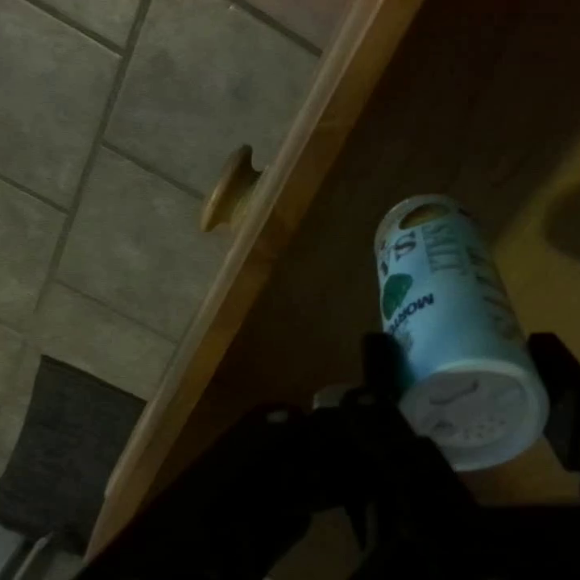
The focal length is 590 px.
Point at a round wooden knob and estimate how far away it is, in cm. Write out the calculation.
Position in the image: (229, 190)
Endpoints: (218, 225), (250, 146)
Size in the image = sqrt((250 - 218)^2 + (225 - 146)^2) = 85 px
True size: about 3.9 cm
Depth = focal length * true size / size in the image = 590 * 3.9 / 85 = 27.1 cm
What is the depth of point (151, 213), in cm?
106.1
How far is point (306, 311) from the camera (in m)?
0.376
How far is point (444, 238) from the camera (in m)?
0.183
